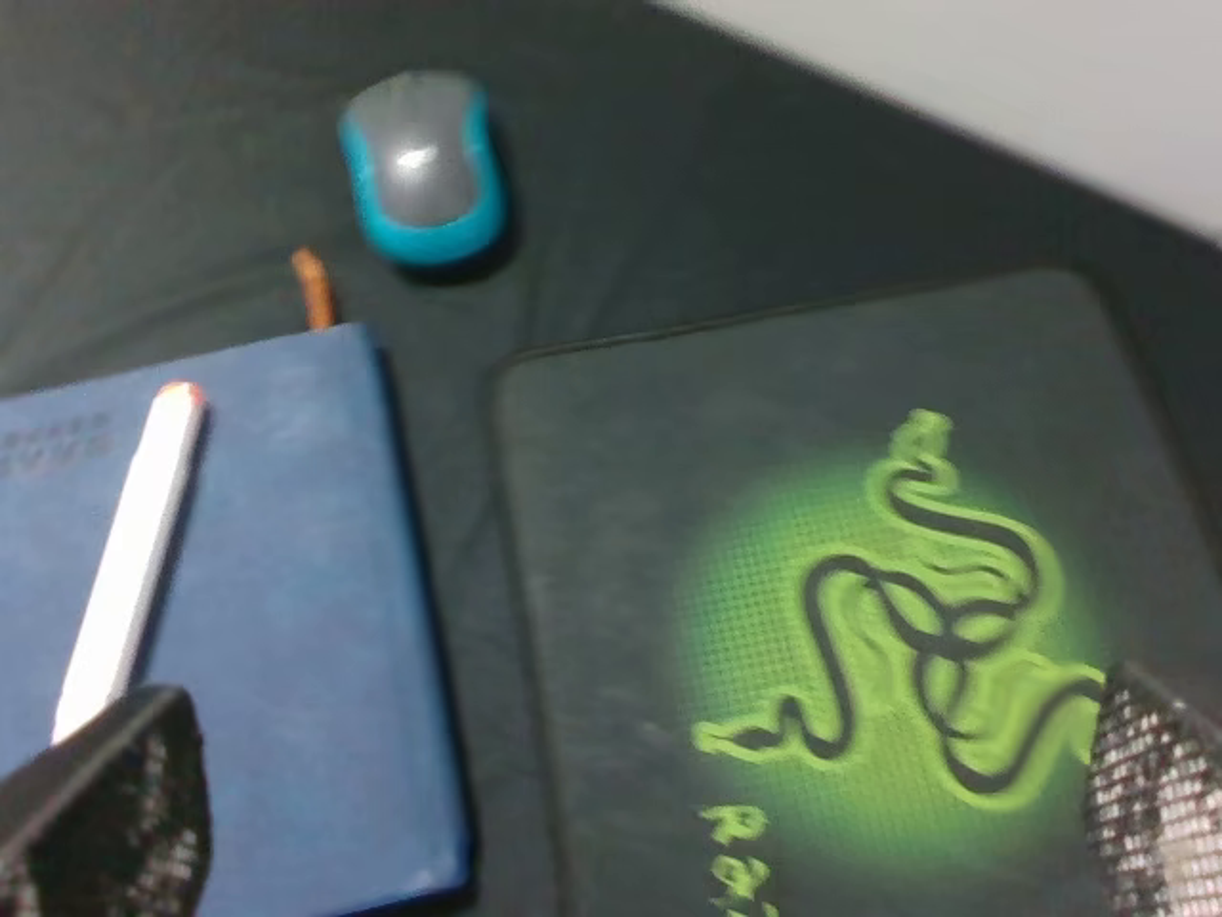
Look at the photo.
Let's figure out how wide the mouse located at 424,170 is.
roughly 6.0 cm

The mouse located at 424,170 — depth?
roughly 46.1 cm

